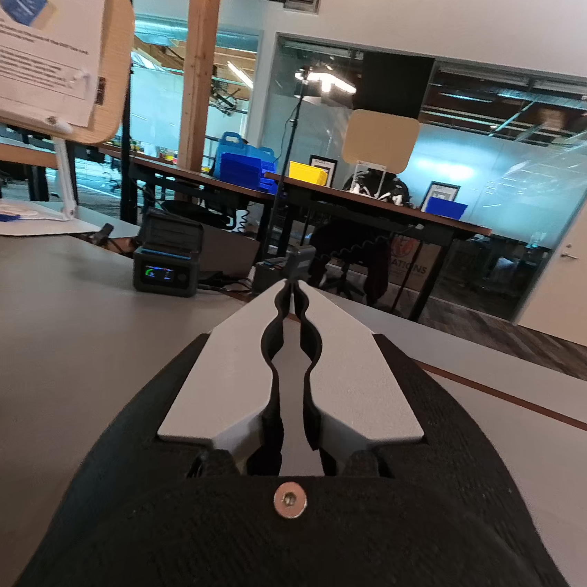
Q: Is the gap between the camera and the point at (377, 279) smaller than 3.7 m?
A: Yes.
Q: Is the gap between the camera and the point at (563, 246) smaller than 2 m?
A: No.
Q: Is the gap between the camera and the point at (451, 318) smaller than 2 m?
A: No.
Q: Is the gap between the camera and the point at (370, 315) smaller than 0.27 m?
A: No.
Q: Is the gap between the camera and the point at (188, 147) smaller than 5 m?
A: Yes.
